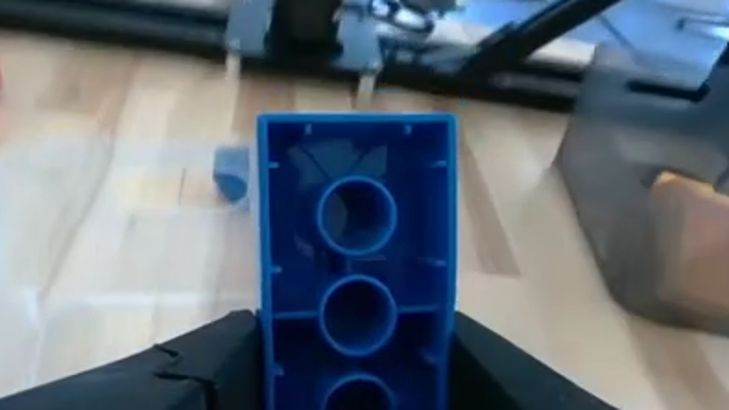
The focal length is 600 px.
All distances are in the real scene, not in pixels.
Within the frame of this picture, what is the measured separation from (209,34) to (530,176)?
277 mm

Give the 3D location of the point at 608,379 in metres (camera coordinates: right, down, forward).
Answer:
(0.118, 0.086, 0.304)

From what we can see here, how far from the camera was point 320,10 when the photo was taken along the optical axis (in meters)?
0.48

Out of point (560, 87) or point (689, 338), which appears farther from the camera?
point (560, 87)

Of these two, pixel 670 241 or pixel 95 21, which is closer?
pixel 670 241

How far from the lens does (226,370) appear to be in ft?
0.25

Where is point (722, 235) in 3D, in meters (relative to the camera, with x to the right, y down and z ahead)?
(0.173, 0.016, 0.313)

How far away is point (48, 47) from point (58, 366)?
31.2 centimetres

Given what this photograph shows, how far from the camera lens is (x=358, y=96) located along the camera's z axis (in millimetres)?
484

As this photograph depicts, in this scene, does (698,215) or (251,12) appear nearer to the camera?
(698,215)

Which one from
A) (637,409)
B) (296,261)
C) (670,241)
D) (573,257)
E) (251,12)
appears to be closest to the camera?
(296,261)

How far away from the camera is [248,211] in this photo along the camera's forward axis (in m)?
0.34

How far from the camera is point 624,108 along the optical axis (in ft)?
1.46

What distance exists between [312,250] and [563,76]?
501 mm

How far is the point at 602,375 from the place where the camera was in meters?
0.30

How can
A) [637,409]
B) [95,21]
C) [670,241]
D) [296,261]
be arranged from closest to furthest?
1. [296,261]
2. [637,409]
3. [670,241]
4. [95,21]

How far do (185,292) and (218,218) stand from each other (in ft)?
0.20

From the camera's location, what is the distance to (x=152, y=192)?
337mm

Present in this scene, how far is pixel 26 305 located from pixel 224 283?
3.65 inches

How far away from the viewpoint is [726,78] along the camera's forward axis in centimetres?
47.3

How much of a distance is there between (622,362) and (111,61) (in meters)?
0.40

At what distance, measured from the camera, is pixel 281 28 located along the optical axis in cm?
48.7

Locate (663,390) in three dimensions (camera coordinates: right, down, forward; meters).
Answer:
(0.145, 0.092, 0.307)
